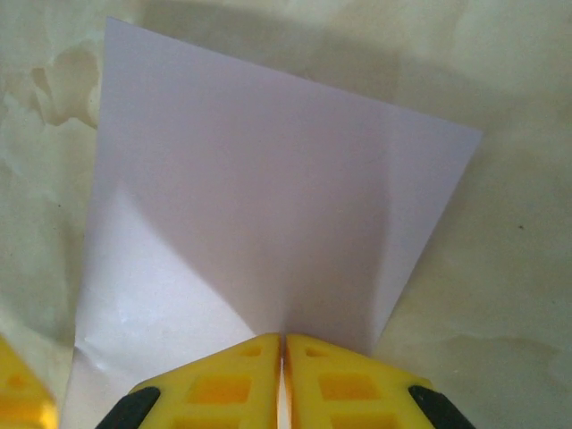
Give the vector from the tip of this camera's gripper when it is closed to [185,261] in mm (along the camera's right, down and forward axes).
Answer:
(-31, -22, 13)

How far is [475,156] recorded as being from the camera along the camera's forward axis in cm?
6.7

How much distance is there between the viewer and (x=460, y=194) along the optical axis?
6.9 cm

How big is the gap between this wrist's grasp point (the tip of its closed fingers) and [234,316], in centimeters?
1.8

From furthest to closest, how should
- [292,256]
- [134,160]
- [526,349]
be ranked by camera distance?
[134,160] > [292,256] > [526,349]

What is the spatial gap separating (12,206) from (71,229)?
1.72 inches

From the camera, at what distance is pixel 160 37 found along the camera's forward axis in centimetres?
10.0

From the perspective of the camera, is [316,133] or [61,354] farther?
[61,354]

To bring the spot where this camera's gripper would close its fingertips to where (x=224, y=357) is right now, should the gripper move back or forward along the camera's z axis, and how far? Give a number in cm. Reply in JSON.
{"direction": "back", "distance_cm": 1.7}

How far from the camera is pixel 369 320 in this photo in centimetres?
8.1

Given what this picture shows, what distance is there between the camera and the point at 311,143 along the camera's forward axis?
82 mm

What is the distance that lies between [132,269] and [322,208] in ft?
0.24

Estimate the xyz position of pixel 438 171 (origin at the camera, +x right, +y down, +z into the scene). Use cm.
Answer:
(3.1, -1.0, 7.1)

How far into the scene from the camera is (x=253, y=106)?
0.09 meters

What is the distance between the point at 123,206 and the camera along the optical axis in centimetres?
11.6

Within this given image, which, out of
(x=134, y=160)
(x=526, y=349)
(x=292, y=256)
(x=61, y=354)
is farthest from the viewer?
(x=61, y=354)

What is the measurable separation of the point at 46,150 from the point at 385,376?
14.3 cm

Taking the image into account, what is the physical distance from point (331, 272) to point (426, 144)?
3.6cm

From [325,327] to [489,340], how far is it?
35 mm

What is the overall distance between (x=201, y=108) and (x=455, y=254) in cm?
7.3

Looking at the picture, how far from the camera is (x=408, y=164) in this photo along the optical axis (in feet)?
0.24

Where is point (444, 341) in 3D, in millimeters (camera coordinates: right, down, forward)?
(34, 26, 74)

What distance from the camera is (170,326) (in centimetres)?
11.3

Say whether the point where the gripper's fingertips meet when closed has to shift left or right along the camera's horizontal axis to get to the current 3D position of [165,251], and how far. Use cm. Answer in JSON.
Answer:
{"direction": "left", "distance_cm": 3.8}

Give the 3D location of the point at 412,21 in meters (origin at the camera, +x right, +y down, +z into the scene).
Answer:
(0.025, -0.039, 0.069)

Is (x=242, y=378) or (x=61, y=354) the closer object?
(x=242, y=378)

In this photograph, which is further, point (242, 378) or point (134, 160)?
point (134, 160)
